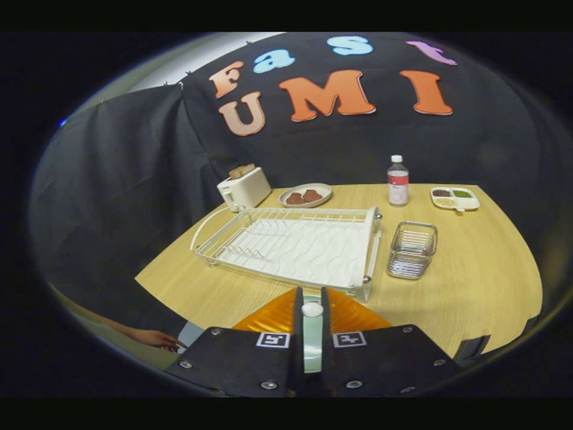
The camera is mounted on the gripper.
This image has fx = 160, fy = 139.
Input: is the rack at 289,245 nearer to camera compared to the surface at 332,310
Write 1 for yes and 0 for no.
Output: 0
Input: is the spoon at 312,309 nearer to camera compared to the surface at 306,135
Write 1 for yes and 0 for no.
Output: 1
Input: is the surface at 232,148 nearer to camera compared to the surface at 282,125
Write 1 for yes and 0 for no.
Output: 0
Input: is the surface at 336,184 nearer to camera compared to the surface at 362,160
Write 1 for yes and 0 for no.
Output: 0
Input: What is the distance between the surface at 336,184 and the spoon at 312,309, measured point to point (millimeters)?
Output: 659 mm
